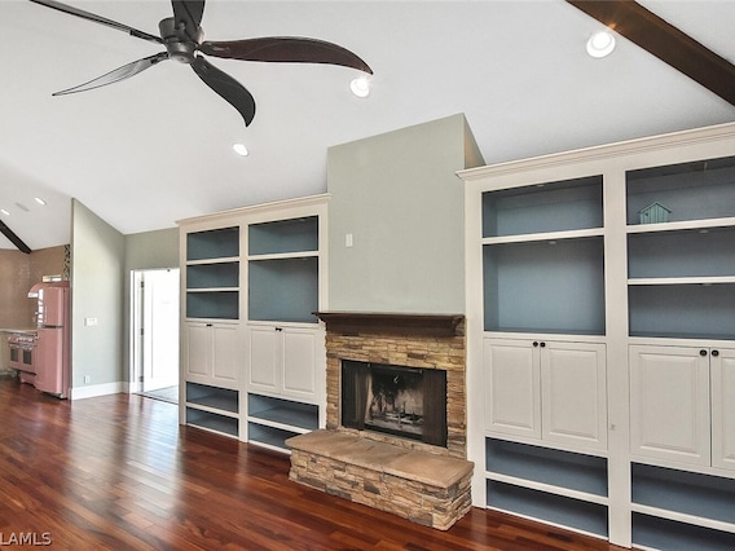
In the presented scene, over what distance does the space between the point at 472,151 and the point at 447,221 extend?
0.61 metres

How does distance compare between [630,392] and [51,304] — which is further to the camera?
[51,304]

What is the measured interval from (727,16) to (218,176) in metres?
4.52

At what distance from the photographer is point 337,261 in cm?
429

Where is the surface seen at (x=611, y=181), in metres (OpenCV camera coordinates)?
(1.57, -0.60, 3.01)

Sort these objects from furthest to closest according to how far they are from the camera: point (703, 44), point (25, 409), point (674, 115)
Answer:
point (25, 409)
point (674, 115)
point (703, 44)

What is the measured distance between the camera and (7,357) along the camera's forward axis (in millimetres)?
9160

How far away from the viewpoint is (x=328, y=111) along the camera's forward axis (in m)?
3.87

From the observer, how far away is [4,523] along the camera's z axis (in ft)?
10.5

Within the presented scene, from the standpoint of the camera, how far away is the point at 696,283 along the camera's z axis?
2878 millimetres

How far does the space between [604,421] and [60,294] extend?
7.40 m

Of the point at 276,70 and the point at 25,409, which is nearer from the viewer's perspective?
the point at 276,70

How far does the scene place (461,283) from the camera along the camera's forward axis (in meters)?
3.55

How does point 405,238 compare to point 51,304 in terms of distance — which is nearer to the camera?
point 405,238

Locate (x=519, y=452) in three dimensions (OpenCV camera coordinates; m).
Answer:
(1.21, 1.41, 3.74)

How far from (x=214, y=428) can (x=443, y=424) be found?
301cm

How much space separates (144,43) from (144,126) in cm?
129

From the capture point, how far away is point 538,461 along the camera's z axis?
11.8ft

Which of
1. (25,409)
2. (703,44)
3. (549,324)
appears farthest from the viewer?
(25,409)

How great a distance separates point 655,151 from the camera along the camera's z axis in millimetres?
2888

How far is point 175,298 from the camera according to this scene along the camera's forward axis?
7.94 m

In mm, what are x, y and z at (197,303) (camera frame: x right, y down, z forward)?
(-2091, 342, 5815)

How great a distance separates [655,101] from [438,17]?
4.93ft
